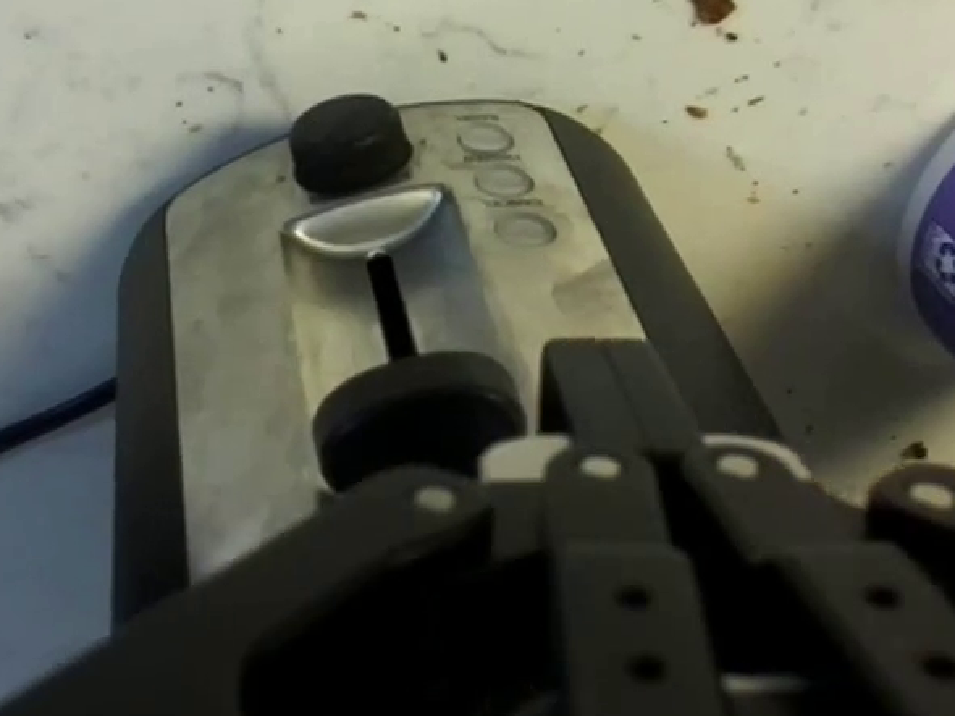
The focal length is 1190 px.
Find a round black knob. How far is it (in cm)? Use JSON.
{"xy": [348, 141], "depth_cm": 27.7}
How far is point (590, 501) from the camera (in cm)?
12.3
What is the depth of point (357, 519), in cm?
11.8
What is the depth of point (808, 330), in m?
0.40
